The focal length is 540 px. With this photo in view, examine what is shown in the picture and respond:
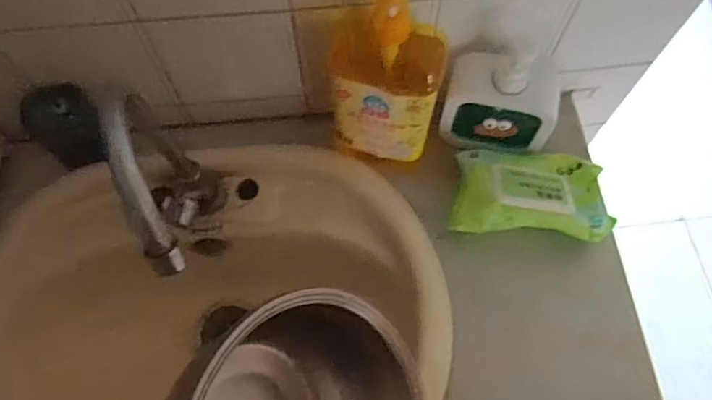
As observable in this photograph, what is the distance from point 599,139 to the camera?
183.9cm

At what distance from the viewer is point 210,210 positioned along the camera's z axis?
24.89 inches

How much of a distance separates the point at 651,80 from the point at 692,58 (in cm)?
13.3

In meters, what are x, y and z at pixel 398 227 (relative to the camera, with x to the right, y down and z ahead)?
(0.047, 0.030, 0.598)

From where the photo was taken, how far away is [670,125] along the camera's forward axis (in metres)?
1.662

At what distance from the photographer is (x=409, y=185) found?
687mm

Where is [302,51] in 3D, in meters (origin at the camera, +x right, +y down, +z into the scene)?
(-0.059, -0.161, 0.583)

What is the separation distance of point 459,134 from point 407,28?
0.218m

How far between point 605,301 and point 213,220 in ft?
1.511

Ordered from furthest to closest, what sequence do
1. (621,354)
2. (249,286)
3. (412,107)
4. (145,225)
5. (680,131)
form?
(680,131)
(249,286)
(621,354)
(412,107)
(145,225)

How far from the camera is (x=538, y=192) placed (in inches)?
23.56

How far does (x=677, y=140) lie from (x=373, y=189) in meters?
1.434

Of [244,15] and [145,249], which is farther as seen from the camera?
[244,15]

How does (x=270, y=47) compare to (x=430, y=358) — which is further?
(x=270, y=47)

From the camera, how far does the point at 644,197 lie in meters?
1.790

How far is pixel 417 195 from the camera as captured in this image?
2.243 ft

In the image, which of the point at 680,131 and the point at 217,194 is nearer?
the point at 217,194

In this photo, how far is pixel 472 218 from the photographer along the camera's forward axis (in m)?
0.601

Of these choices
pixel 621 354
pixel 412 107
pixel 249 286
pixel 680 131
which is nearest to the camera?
pixel 412 107

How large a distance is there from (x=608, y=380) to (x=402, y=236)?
0.278 m

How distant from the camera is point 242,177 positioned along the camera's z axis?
639 mm

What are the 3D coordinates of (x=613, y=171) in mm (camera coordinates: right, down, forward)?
(882, -100, 1847)

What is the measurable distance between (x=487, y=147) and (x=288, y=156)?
0.786 ft
